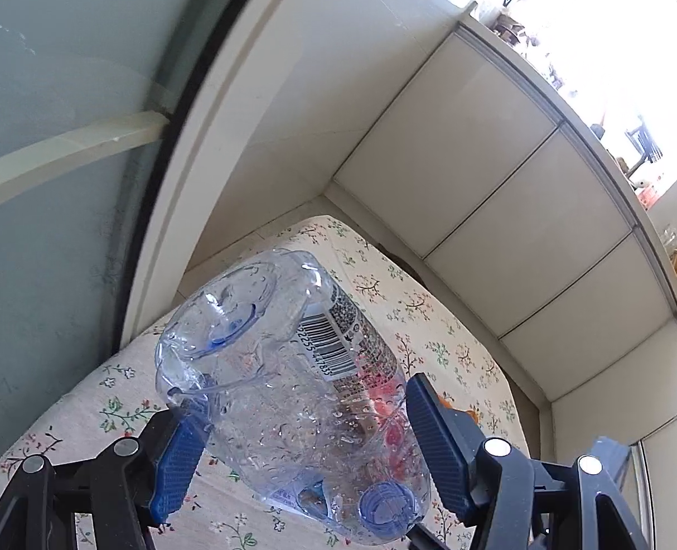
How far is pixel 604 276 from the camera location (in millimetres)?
862

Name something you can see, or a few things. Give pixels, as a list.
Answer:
- crushed clear plastic bottle (281, 376)

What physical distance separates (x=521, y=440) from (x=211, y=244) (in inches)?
26.70

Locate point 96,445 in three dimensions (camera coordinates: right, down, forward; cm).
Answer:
(-16.1, 11.4, 16.8)

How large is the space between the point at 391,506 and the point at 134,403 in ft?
0.65

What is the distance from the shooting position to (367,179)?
1054 mm

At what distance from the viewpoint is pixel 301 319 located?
103 mm

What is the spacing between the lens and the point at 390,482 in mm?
107

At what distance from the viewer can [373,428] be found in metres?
0.11

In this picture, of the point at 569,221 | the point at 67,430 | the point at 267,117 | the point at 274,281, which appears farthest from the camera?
the point at 569,221

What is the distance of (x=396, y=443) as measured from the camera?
0.11 metres

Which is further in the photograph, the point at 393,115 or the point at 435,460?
the point at 393,115

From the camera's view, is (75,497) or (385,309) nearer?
(75,497)

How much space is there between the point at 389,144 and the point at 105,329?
92.9cm

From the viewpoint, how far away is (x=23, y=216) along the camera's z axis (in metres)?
0.10

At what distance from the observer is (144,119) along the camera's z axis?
4.81 inches

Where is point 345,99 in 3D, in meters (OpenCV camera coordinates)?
(0.019, -0.359, 0.641)

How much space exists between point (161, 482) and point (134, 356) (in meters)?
0.20
